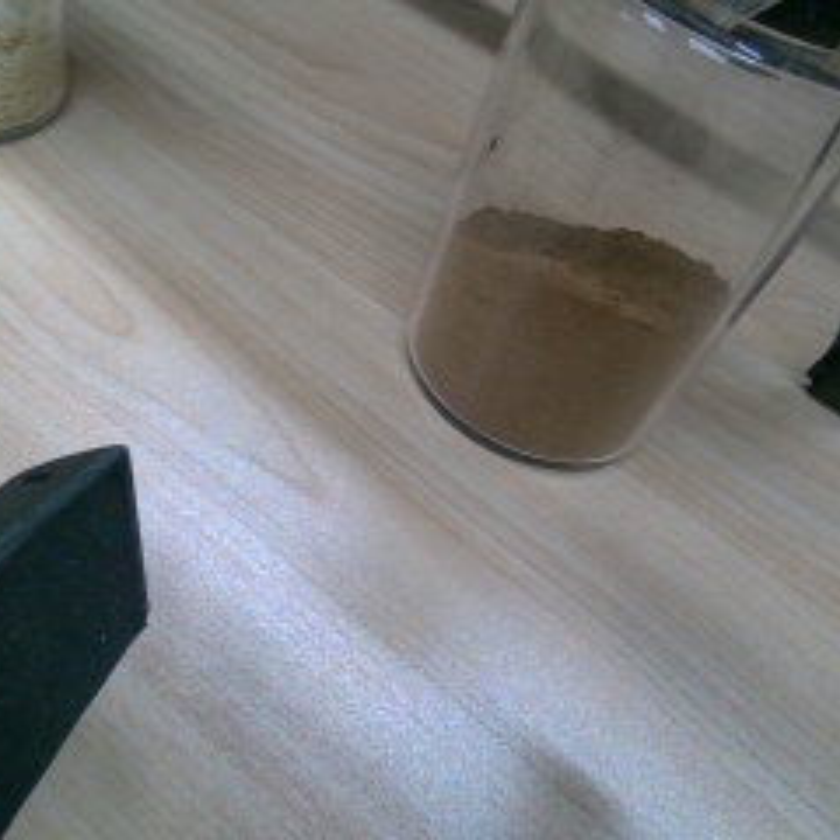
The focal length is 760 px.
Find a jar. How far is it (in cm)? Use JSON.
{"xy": [680, 113], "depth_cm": 10.3}
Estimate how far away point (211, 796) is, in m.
0.10
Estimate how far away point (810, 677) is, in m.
0.14
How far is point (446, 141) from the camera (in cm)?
22.9
